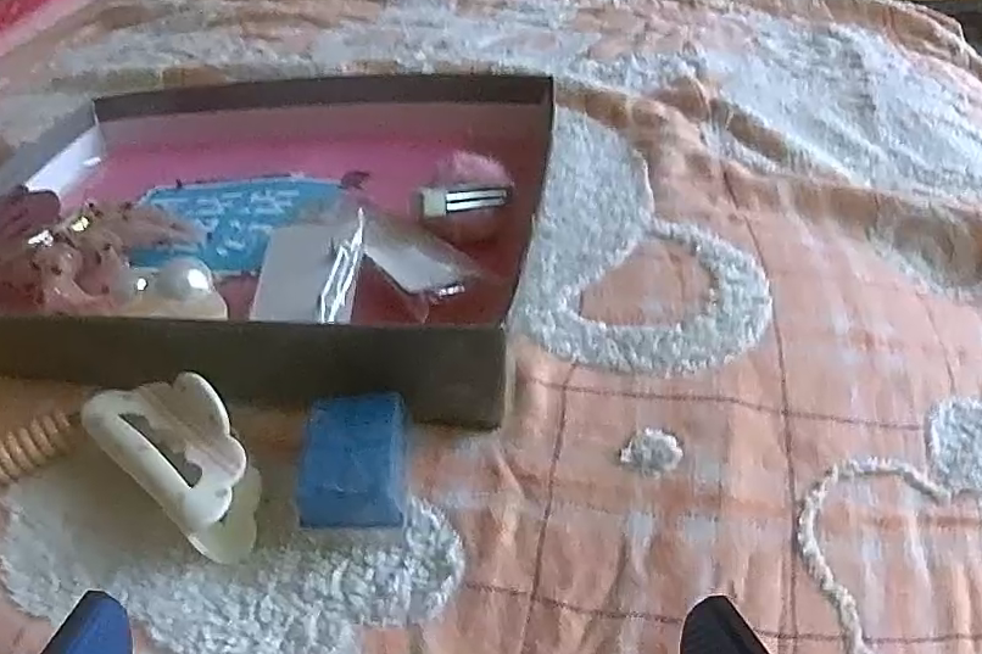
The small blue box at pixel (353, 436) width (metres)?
The small blue box at pixel (353, 436) is approximately 0.032 m in width.
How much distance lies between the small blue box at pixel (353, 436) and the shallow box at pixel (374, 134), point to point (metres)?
The 3D distance between the small blue box at pixel (353, 436) and the shallow box at pixel (374, 134) comes to 0.247 m.
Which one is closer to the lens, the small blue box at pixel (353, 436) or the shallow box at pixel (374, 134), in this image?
Of the small blue box at pixel (353, 436) and the shallow box at pixel (374, 134), the camera is closer to the small blue box.
